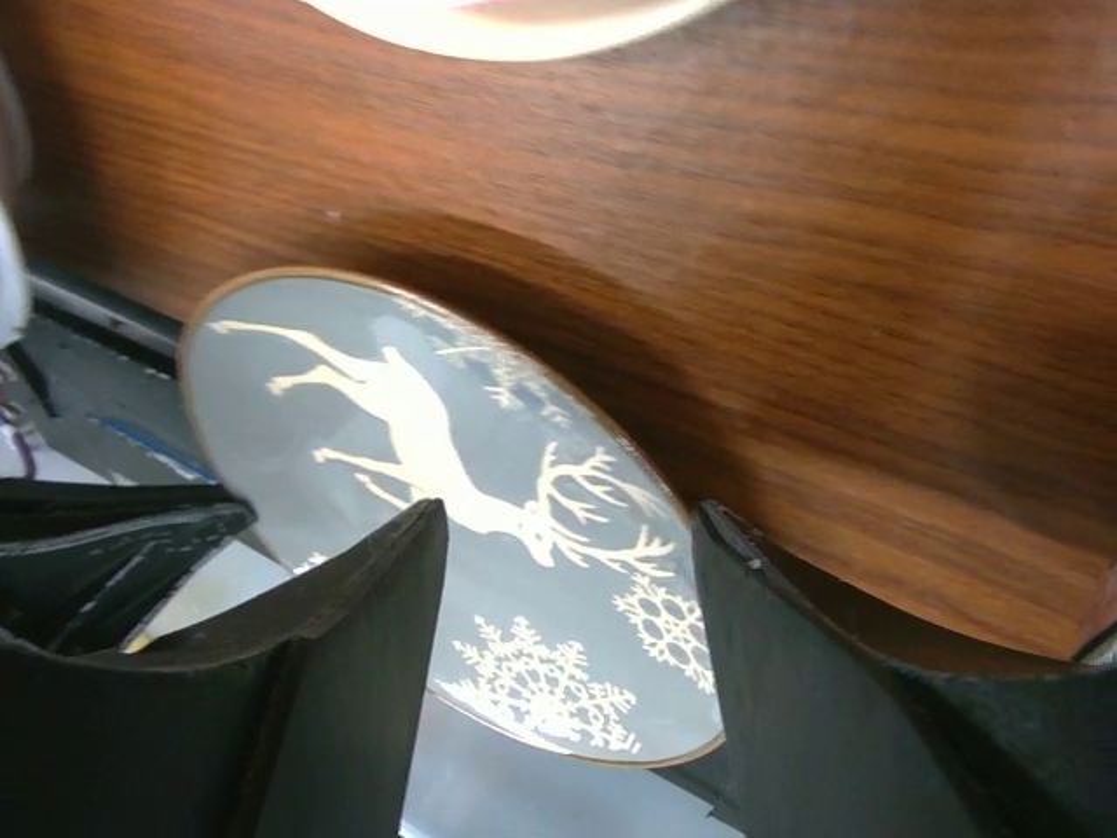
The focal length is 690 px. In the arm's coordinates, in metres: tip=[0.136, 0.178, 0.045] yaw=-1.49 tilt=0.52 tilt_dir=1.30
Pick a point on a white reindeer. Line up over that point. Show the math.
White reindeer: at (386, 388)
Spot straight below the gripper: (616, 443)
Offset right in the image ~ -0.074 m
Offset up in the image ~ -0.011 m, ignoring height (the point only appears above the landing spot because of the viewpoint)
Image right, in the arm's axes = (cos(yaw), sin(yaw)) = (cos(-1.49), sin(-1.49)) = (0.081, -0.997)
Image up, in the arm's axes = (-sin(yaw), cos(yaw)) = (0.997, 0.081)
Move = offset right * image right + offset up * image up = -0.074 * (0.081, -0.997) + (-0.011) * (0.997, 0.081) = (-0.017, 0.073) m
Goal = tip + move = (0.136, 0.178) + (-0.017, 0.073) = (0.119, 0.251) m
Distance to move = sqrt((-0.017)**2 + 0.073**2) = 0.075 m
Already lined up (within 0.02 m)? 0.075 >= 0.02, so no
